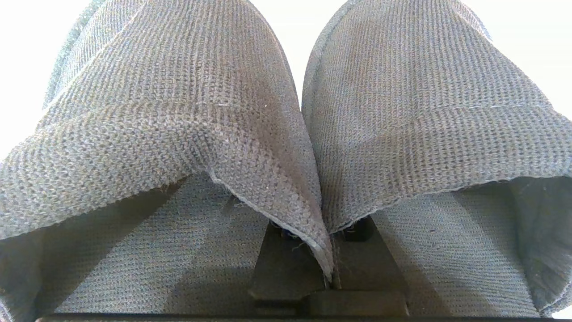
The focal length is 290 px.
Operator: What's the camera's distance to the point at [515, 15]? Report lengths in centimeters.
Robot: 43.7 centimeters
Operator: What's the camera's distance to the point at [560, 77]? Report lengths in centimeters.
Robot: 46.4 centimeters
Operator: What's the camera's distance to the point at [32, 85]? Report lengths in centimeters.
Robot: 47.2 centimeters
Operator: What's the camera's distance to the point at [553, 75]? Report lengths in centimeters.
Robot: 46.4 centimeters
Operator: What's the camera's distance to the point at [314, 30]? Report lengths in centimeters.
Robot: 43.5 centimeters
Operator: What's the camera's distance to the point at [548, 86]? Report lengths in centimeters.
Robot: 46.8 centimeters
